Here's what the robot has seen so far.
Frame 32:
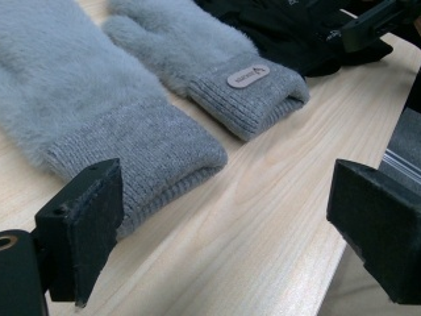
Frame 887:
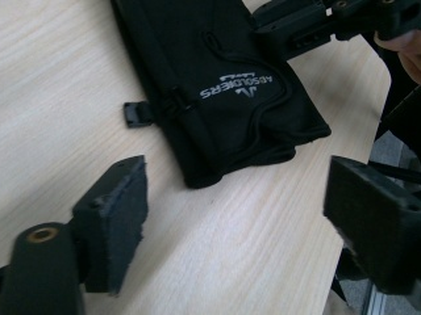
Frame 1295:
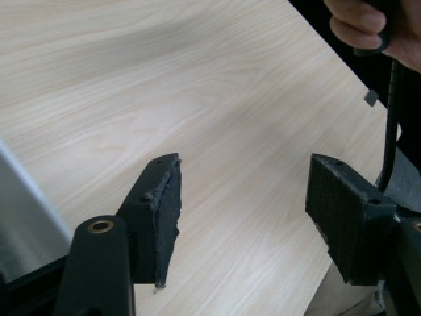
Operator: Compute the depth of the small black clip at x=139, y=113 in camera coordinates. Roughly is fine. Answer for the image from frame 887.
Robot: Approximately 149mm.
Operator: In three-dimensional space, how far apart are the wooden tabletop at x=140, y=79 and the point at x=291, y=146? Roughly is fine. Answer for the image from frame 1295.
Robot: Approximately 203mm.
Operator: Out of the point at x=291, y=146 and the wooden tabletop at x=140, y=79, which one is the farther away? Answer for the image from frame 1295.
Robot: The point at x=291, y=146.
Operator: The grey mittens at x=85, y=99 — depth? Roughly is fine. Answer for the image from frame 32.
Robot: Approximately 166mm.
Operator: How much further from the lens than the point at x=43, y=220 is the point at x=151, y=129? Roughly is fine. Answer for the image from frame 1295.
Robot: Approximately 145mm.
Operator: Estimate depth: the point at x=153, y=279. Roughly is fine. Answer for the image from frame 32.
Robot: Approximately 141mm.
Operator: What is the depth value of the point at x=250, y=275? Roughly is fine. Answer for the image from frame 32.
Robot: Approximately 153mm.
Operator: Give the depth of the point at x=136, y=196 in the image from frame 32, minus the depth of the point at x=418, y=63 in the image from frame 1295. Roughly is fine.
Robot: -82mm.
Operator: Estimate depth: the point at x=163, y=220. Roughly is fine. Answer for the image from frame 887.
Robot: Approximately 139mm.
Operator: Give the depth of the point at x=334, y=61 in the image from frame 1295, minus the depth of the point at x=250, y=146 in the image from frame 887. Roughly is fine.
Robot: 355mm.
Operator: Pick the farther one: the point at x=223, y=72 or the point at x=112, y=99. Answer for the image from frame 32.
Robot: The point at x=223, y=72.
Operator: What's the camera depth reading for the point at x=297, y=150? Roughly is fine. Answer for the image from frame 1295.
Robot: Approximately 370mm.
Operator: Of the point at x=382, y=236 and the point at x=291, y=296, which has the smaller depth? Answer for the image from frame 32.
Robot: The point at x=382, y=236.
